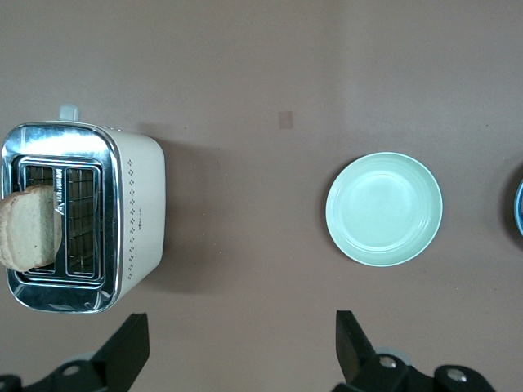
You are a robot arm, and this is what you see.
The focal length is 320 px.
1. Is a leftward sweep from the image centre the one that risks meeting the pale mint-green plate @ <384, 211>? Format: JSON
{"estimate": "no"}
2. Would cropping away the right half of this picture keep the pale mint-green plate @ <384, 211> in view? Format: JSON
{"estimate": "no"}
